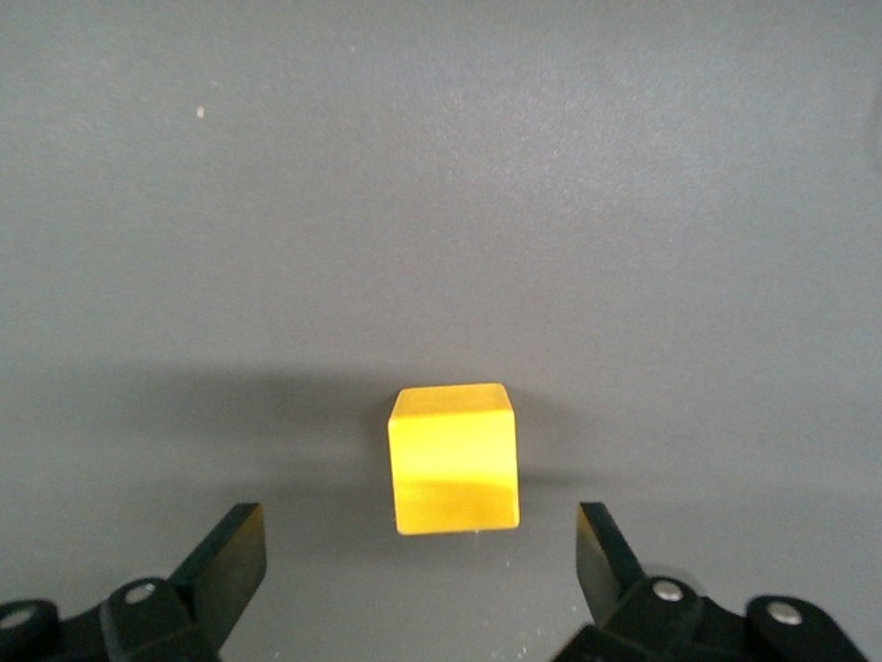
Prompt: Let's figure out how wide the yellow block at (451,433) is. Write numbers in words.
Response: Five centimetres.

